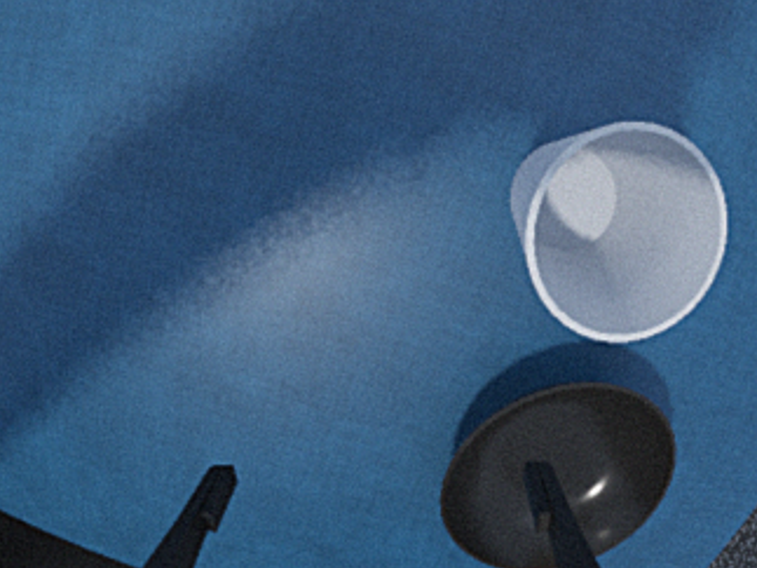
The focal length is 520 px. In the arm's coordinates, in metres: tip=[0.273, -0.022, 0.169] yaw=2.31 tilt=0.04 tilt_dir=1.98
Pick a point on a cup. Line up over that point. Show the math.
Cup: pixel (619, 228)
Spot straight below the gripper: (385, 242)
Error right in the image ~ 0.126 m
Error up in the image ~ 0.009 m
Image right, in the arm's axes = (cos(yaw), sin(yaw)) = (cos(2.31), sin(2.31)) = (-0.674, 0.739)
Image up, in the arm's axes = (-sin(yaw), cos(yaw)) = (-0.739, -0.674)
Move = error right * image right + error up * image up = 0.126 * (-0.674, 0.739) + 0.009 * (-0.739, -0.674) = (-0.092, 0.087) m
Goal = tip + move = (0.273, -0.022) + (-0.092, 0.087) = (0.181, 0.065) m
Distance to move = sqrt((-0.092)**2 + 0.087**2) = 0.127 m
Lined up before moving (within 0.02 m)? 0.127 >= 0.02, so no
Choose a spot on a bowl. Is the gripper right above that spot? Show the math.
Bowl: pixel (589, 456)
Spot straight below the gripper: (385, 242)
Error right in the image ~ 0.132 m
Error up in the image ~ -0.151 m
Image right, in the arm's axes = (cos(yaw), sin(yaw)) = (cos(2.31), sin(2.31)) = (-0.674, 0.739)
Image up, in the arm's axes = (-sin(yaw), cos(yaw)) = (-0.739, -0.674)
Move = error right * image right + error up * image up = 0.132 * (-0.674, 0.739) + (-0.151) * (-0.739, -0.674) = (0.023, 0.199) m
Goal = tip + move = (0.273, -0.022) + (0.023, 0.199) = (0.296, 0.177) m
Distance to move = sqrt(0.023**2 + 0.199**2) = 0.200 m
Lined up (within 0.02 m)? 0.200 >= 0.02, so no
